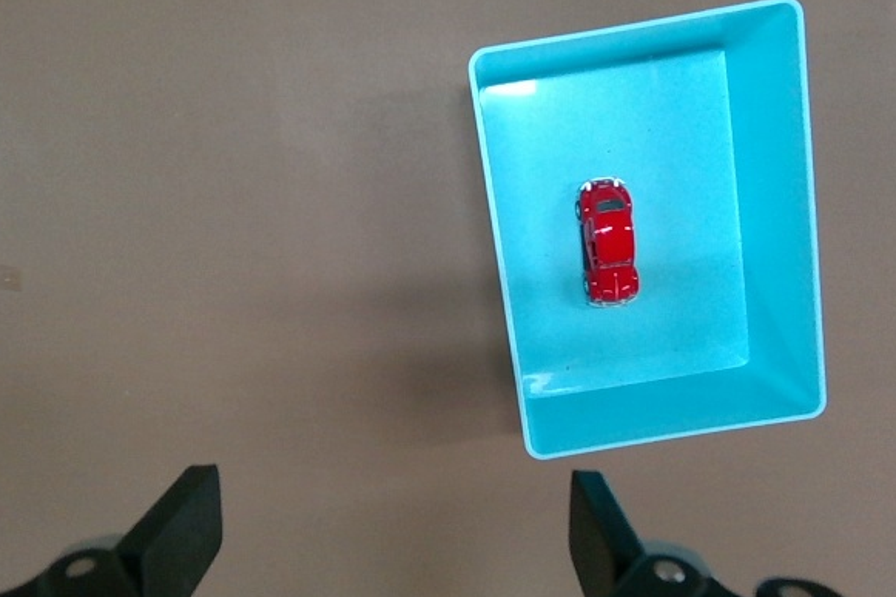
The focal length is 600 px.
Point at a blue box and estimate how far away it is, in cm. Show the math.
Location: (784, 204)
Edges: (497, 254), (815, 205)
Span in pixels = sqrt((815 - 497)^2 + (254 - 205)^2) = 322 px
Real span ≈ 25.5 cm
Distance = focal length * real span / span in pixels = 600 * 25.5 / 322 = 47.5 cm
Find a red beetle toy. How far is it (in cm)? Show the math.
Location: (606, 244)
Edges: (602, 177), (613, 302)
Span in pixels = sqrt((613 - 602)^2 + (302 - 177)^2) = 125 px
Real span ≈ 11.0 cm
Distance = focal length * real span / span in pixels = 600 * 11.0 / 125 = 52.8 cm
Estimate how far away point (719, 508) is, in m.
0.586
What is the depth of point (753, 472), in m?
0.580
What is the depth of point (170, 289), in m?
0.556
